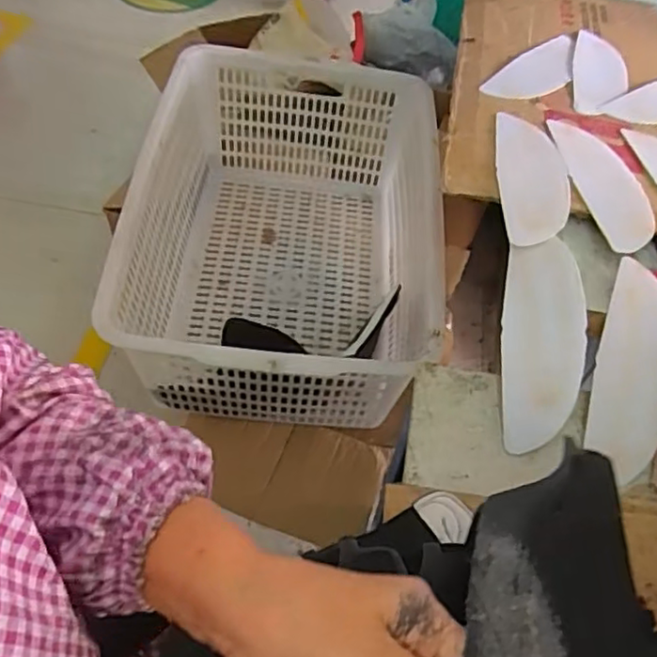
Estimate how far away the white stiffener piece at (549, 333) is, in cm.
54.9
